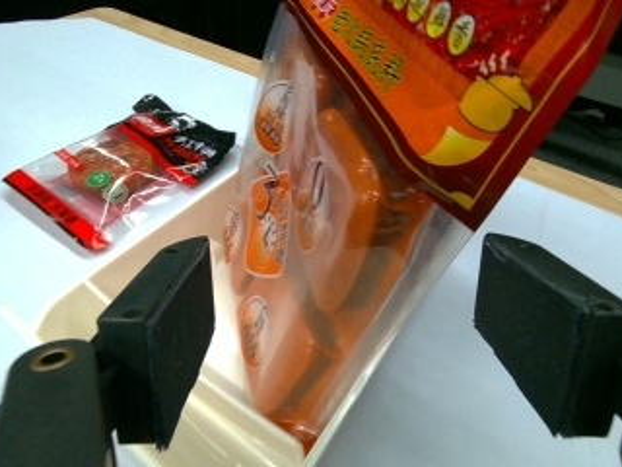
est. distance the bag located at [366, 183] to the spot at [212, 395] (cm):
10.2
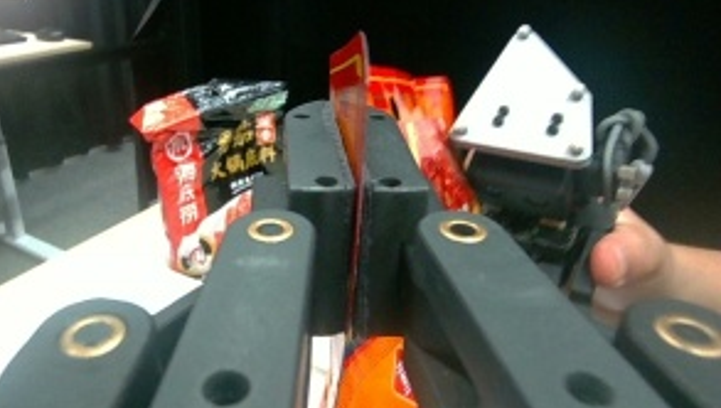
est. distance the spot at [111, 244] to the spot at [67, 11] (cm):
206.0
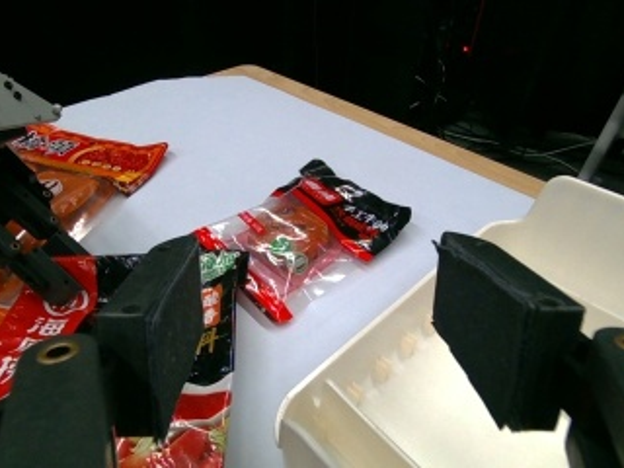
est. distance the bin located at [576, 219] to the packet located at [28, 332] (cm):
33.7
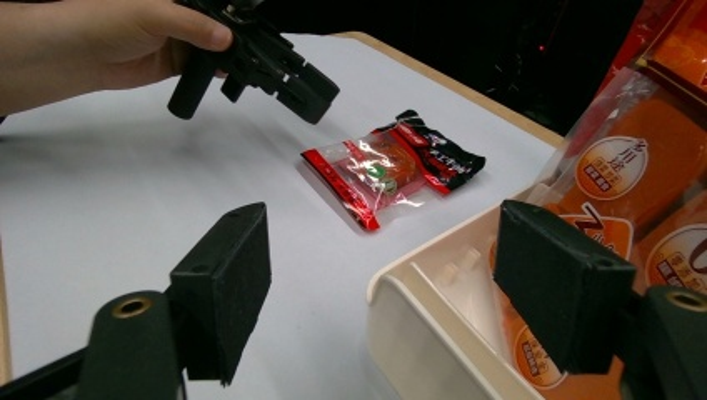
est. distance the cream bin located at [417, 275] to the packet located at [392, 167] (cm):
16.0
